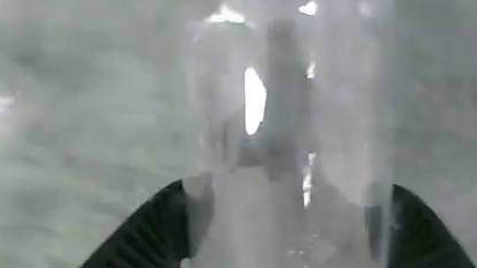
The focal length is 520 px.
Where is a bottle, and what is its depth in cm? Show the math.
Location: (287, 7)
Edge pixels: (194, 111), (391, 111)
Size in the image = 391 - 194 = 197 px
True size: about 4.4 cm
Distance = focal length * true size / size in the image = 520 * 4.4 / 197 = 11.6 cm
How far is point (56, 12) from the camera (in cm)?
11.6
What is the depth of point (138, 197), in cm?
13.0
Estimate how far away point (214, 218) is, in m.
0.12
